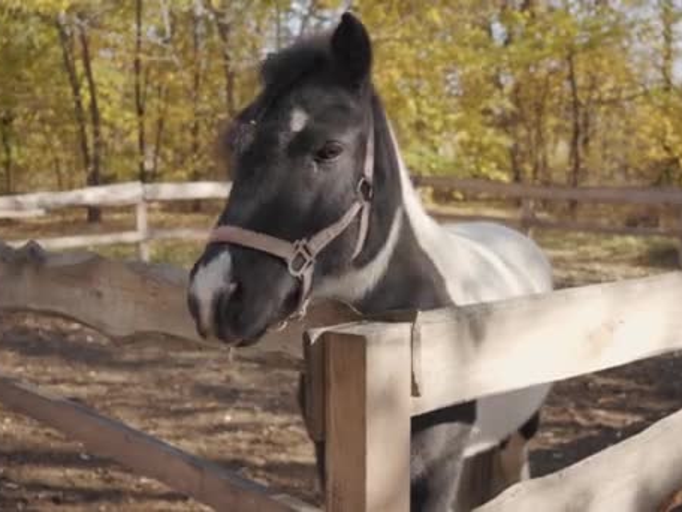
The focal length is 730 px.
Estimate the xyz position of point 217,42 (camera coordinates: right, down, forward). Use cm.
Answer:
(-254, -440, 1509)

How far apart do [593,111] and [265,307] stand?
16.6m

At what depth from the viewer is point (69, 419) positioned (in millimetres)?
2639

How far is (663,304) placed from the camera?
182 centimetres

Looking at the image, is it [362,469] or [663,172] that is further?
[663,172]

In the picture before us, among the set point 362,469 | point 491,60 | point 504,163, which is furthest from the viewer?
point 504,163

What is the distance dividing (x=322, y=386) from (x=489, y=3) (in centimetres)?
1480

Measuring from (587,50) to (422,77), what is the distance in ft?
10.3

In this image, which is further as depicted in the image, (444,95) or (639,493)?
(444,95)

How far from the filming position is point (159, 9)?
14674 millimetres

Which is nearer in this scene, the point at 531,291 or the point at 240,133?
the point at 240,133

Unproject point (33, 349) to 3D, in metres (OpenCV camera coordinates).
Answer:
(-2.83, 0.86, 6.78)

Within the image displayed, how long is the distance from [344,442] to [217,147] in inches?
53.1

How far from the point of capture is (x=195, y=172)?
58.2 feet

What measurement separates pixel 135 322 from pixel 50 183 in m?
19.2

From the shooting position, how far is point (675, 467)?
6.37 ft

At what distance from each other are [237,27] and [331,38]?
43.4ft

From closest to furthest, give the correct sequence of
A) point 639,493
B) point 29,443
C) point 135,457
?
point 639,493 → point 135,457 → point 29,443

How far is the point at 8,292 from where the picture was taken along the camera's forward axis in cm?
284

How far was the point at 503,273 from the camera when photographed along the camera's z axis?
327 cm

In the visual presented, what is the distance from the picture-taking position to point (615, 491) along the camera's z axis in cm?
180

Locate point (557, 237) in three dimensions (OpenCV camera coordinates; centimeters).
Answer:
(420, -36, 1402)

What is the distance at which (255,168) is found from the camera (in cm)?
199
